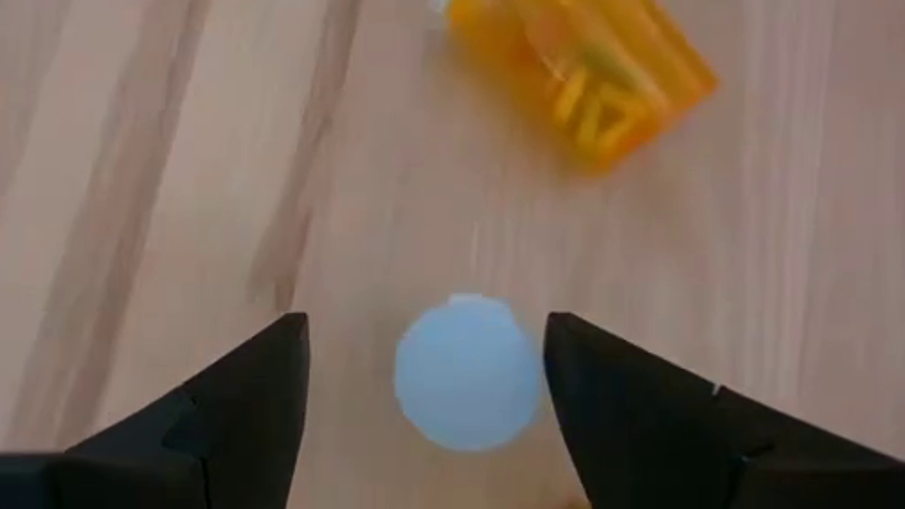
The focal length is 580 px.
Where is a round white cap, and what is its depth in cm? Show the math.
Position in the image: (468, 373)
Opposite edges: (394, 372), (540, 372)
Size in pixels = 540 − 394 = 146 px
Actual size ≈ 2.6 cm
Depth = focal length × actual size / size in pixels = 580 × 2.6 / 146 = 10.3 cm
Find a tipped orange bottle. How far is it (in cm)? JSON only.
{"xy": [578, 27], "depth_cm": 14.1}
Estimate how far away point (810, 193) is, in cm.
16.2
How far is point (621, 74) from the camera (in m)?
0.147
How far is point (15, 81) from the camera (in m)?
0.184
